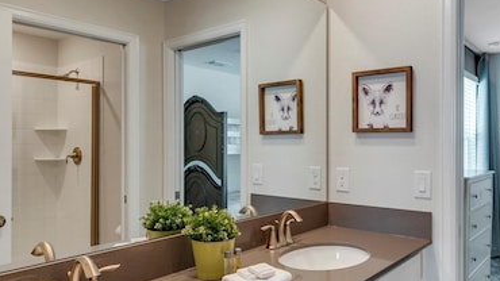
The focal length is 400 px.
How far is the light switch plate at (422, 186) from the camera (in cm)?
178.0
